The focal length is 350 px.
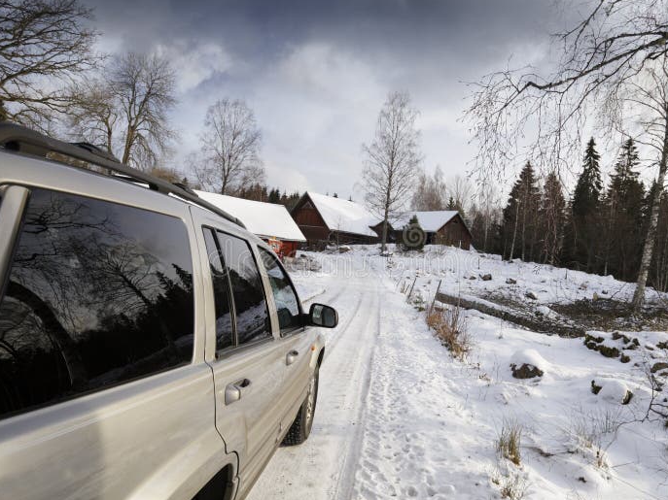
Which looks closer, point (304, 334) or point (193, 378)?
point (193, 378)

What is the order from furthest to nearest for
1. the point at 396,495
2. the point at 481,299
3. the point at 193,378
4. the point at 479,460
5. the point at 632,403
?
the point at 481,299, the point at 632,403, the point at 479,460, the point at 396,495, the point at 193,378

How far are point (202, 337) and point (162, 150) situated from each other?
3220cm

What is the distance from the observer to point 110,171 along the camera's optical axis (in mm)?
1627

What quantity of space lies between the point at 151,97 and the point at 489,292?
31.2m

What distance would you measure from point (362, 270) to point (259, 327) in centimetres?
2765

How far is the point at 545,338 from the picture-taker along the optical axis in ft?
30.7

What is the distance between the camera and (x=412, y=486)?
119 inches

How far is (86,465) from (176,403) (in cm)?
35

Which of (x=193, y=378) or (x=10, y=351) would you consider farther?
(x=193, y=378)

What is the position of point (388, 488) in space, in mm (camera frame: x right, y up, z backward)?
(467, -2027, -2970)

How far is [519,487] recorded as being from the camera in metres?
2.97

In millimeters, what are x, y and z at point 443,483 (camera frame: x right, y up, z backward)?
(974, -2066, -3062)

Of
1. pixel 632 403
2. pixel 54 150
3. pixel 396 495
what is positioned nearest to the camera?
pixel 54 150

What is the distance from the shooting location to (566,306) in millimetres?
15969

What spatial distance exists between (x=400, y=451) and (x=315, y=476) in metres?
0.96

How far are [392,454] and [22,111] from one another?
14579mm

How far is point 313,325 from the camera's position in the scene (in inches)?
127

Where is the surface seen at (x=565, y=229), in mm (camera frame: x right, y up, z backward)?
(2379, 209, -3490)

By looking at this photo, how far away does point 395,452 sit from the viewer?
354cm

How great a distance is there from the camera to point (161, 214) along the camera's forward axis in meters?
1.48

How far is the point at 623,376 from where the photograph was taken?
5843 millimetres

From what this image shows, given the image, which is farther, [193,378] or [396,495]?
[396,495]
